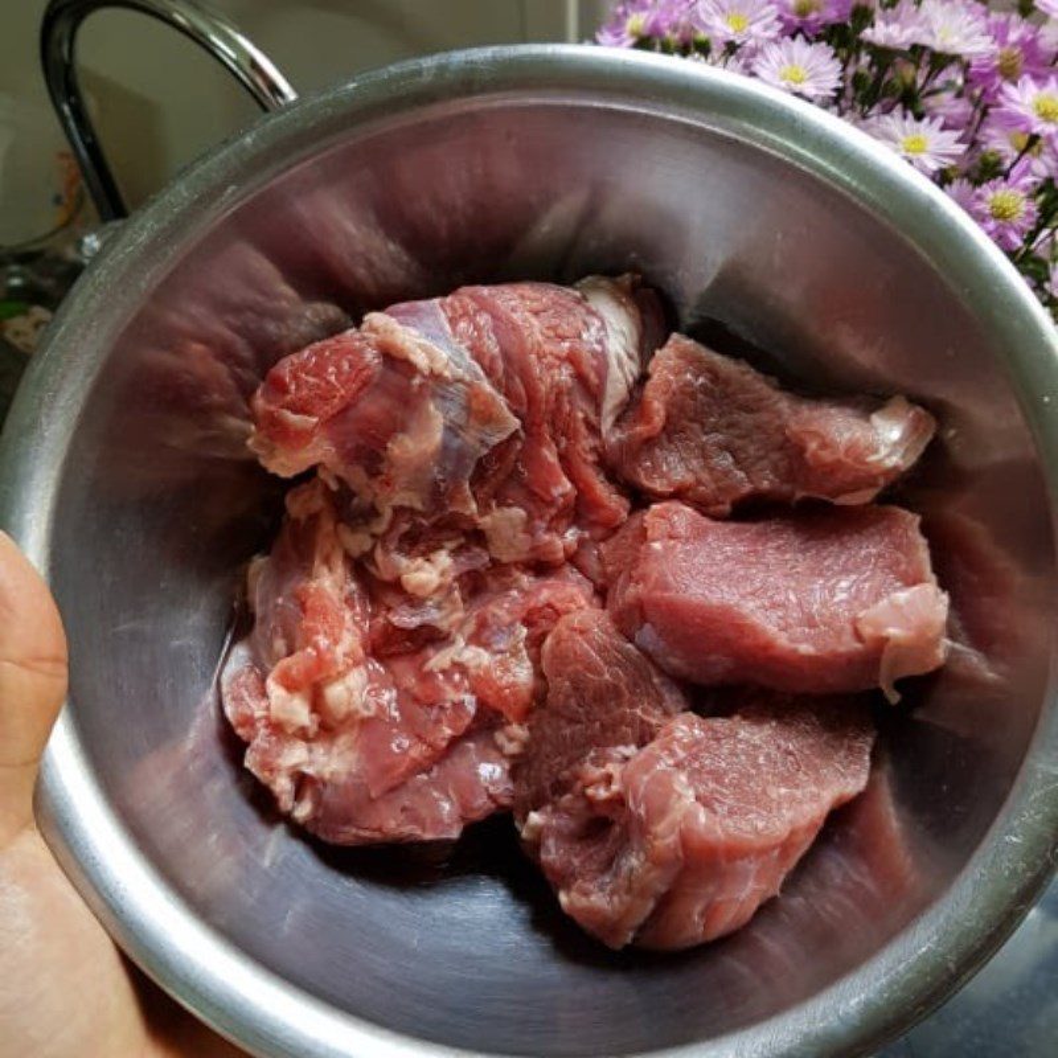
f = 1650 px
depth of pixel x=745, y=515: 49 cm
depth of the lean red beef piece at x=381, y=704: 47 cm
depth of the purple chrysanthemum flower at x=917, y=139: 47 cm
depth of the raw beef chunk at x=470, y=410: 47 cm
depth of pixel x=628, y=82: 44 cm
